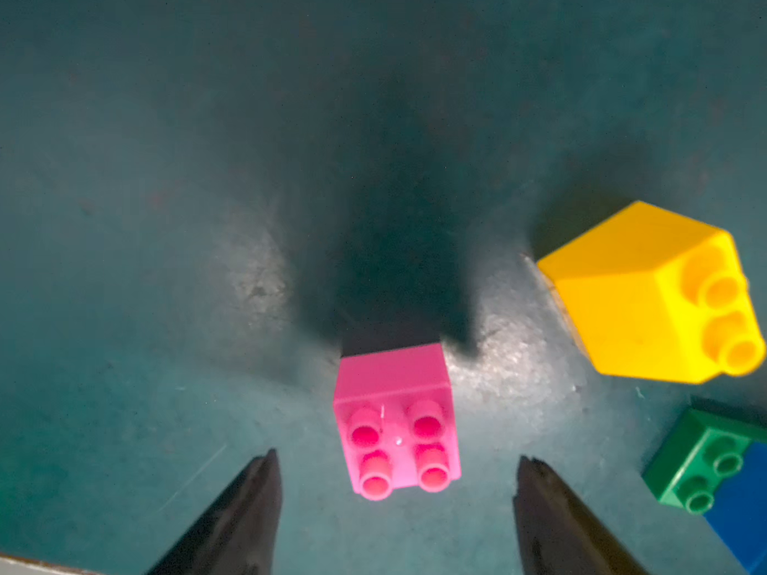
If this camera image were flipped horizontally once, which side of the pink square lego brick seen at (392, 404) would the yellow brick seen at (650, 282) be on: left or right?
a) right b) left
b
If the yellow brick seen at (650, 282) and the pink square lego brick seen at (392, 404) traded places, would the pink square lego brick seen at (392, 404) then be on the left or right of the yellow brick seen at (650, 282) in the photo?
a) left b) right
b
